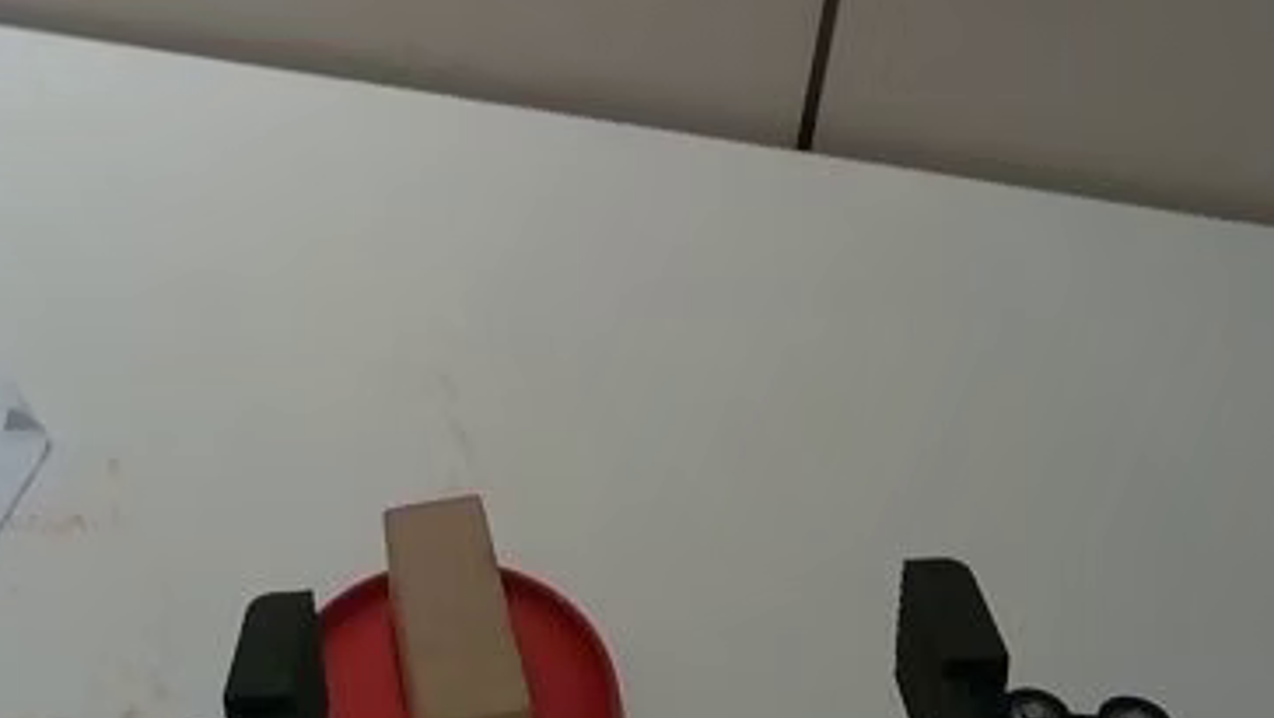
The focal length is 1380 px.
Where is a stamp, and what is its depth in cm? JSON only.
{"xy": [456, 649], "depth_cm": 22.8}
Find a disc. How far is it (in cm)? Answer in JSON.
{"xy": [565, 705], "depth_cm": 26.1}
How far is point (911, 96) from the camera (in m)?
0.405
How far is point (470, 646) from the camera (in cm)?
22.9
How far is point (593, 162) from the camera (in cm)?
40.3
